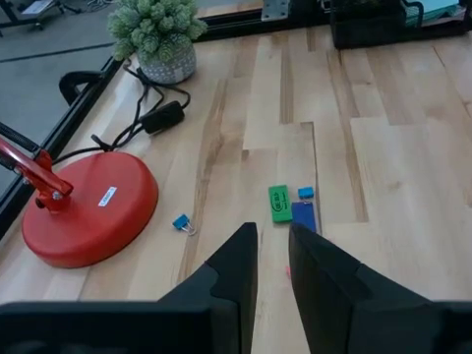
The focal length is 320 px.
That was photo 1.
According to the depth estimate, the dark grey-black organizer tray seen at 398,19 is 47.2 centimeters from the camera.
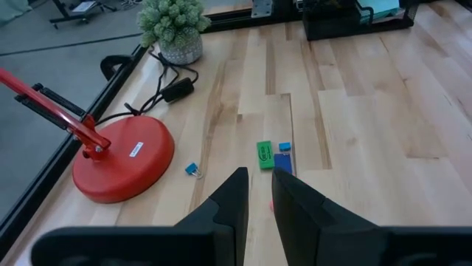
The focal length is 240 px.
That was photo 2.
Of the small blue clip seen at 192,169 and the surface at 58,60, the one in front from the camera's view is the small blue clip seen at 192,169.
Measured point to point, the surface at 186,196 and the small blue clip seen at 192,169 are 3.7 centimeters apart.
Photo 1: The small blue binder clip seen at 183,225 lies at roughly 32.6 centimeters from the camera.
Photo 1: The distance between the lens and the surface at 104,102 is 53.2 centimeters.
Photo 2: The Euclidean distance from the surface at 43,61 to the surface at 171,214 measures 355.9 centimeters.
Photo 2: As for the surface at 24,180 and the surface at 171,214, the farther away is the surface at 24,180.
